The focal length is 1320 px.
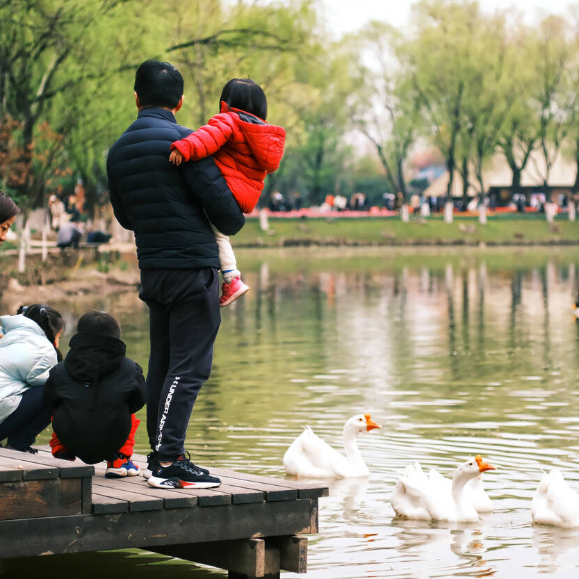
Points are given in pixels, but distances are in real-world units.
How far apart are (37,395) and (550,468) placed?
4.59 metres

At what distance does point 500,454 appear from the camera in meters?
10.8

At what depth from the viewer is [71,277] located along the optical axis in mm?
32795

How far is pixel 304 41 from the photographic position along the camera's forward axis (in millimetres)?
32954

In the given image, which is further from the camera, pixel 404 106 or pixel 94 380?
pixel 404 106

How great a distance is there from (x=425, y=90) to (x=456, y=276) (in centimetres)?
3706

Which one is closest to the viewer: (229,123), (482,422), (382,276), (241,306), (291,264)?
(229,123)

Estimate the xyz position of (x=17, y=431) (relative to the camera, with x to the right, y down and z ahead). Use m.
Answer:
(-1.51, 0.79, 7.28)

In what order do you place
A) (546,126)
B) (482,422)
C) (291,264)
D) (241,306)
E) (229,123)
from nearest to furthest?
1. (229,123)
2. (482,422)
3. (241,306)
4. (291,264)
5. (546,126)

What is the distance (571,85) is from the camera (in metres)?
77.8

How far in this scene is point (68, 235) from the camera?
36946mm

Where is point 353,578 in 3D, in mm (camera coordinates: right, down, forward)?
(347, 1570, 7150)

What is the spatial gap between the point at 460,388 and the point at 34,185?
21209mm

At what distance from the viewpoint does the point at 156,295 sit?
6706mm

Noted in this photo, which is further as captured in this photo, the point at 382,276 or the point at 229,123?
the point at 382,276

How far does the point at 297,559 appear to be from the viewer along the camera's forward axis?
273 inches

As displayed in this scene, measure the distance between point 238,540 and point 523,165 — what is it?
72.9 meters

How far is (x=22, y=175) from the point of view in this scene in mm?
33381

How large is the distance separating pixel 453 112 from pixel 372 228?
9.01 meters

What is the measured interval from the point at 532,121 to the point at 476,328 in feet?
184

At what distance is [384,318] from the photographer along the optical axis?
24.9 meters

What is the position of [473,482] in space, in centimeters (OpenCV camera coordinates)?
(120, 127, 867)

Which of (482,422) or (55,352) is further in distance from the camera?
(482,422)
